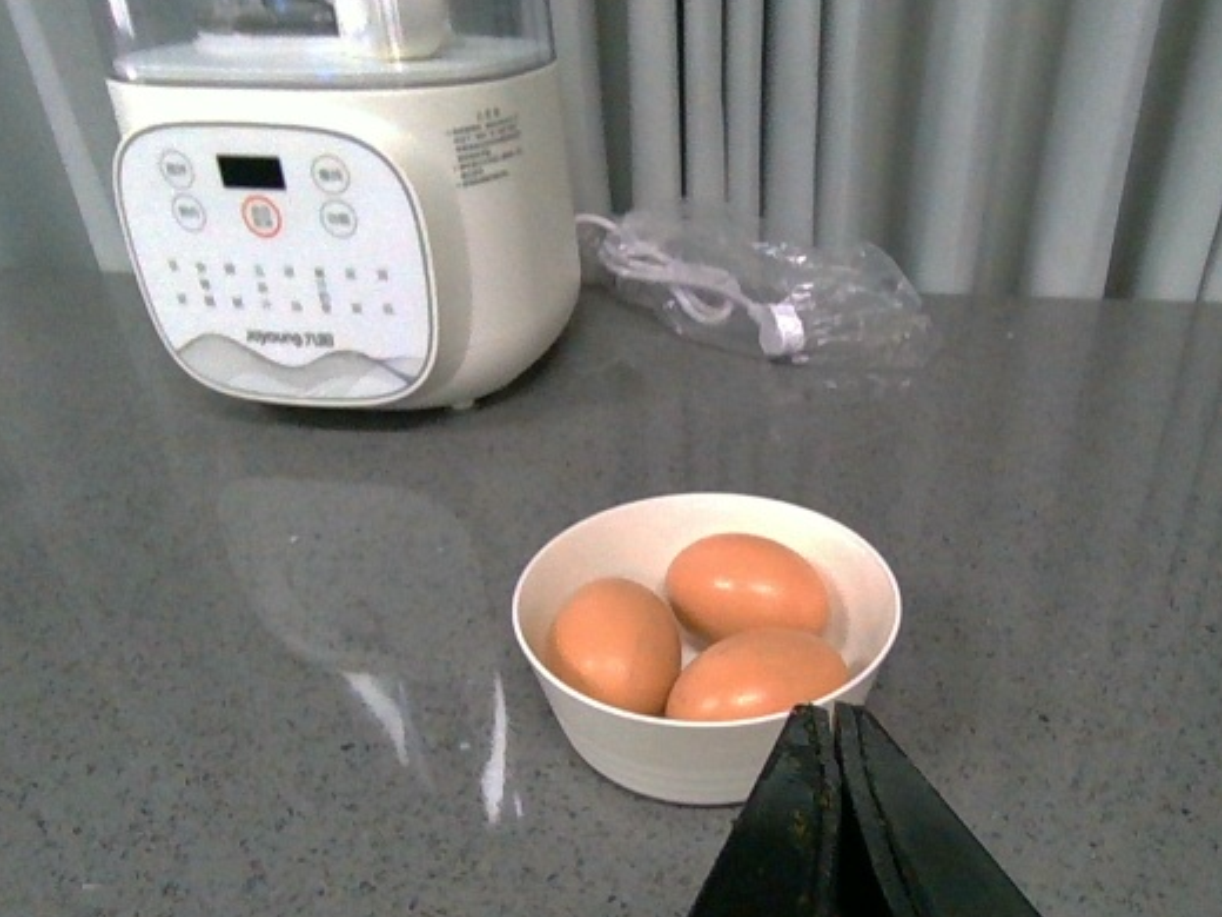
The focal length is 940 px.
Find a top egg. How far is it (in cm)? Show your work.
Pixel: (736, 581)
Edges: (666, 591), (820, 580)
Size in pixels = √((820 − 666)² + (591 − 580)²) = 154 px
Physical size ≈ 5.2 cm
Distance = focal length × physical size / size in pixels = 940 × 5.2 / 154 = 31.7 cm
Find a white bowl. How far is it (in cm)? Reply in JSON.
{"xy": [685, 762], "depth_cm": 25.0}
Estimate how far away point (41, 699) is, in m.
0.311
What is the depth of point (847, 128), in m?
0.637
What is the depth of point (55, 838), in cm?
26.2
